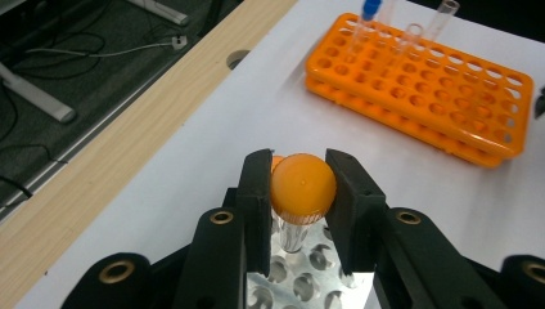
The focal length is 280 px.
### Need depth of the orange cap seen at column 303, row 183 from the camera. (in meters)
About 0.086 meters from the camera.

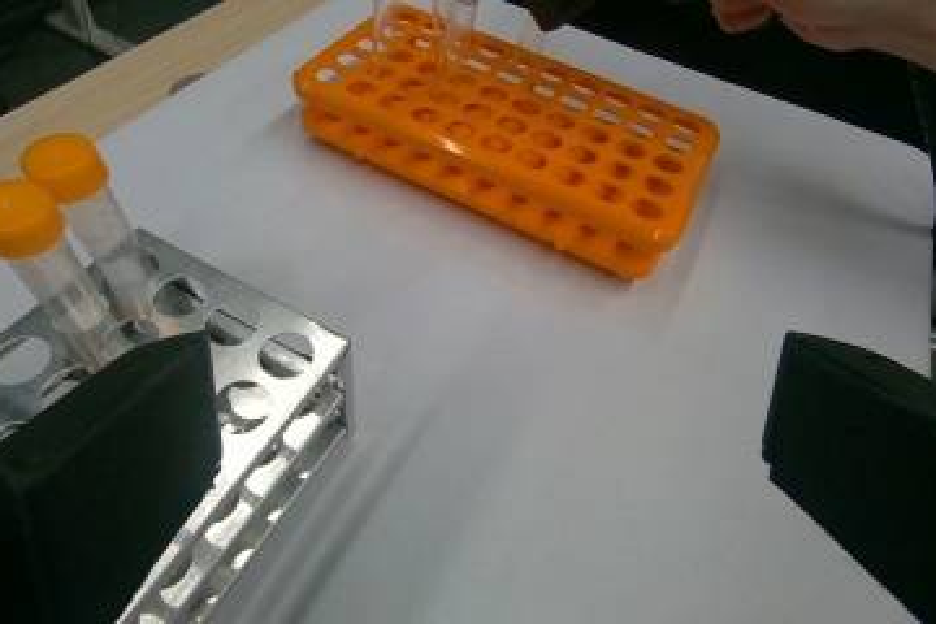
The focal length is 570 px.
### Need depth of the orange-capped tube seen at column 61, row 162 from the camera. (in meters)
About 0.165 meters from the camera.

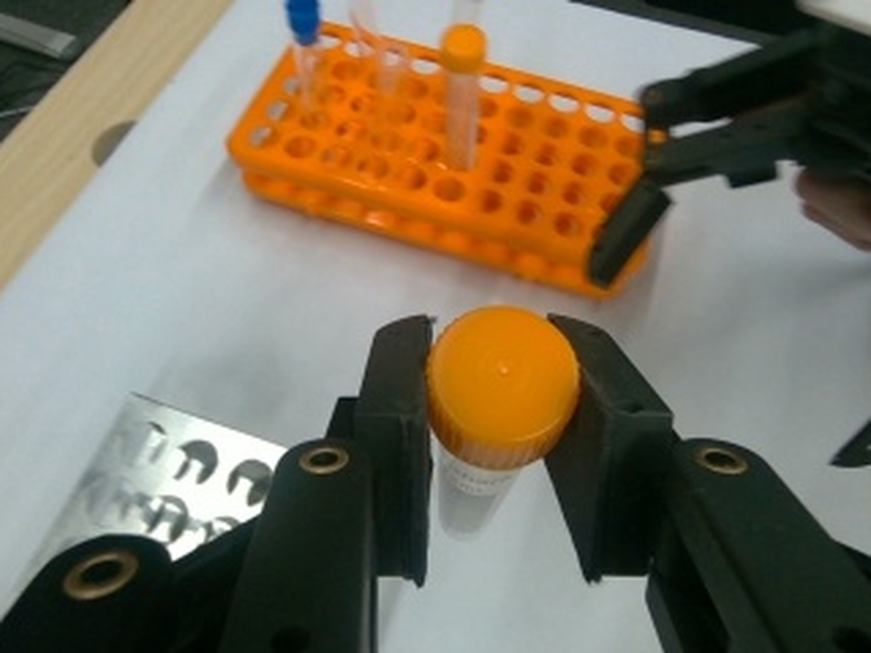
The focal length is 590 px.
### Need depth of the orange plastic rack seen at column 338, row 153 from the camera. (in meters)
About 0.339 meters from the camera.

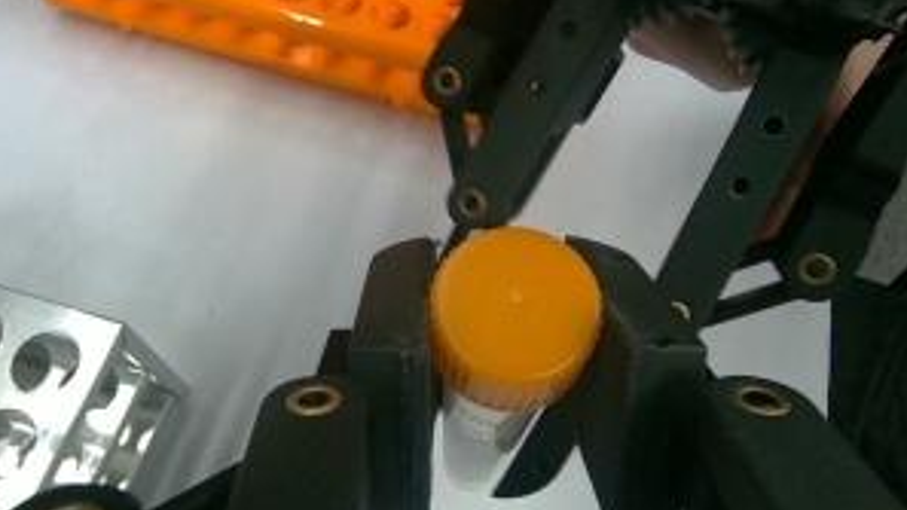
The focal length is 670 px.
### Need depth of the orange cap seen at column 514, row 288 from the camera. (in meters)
About 0.075 meters from the camera.

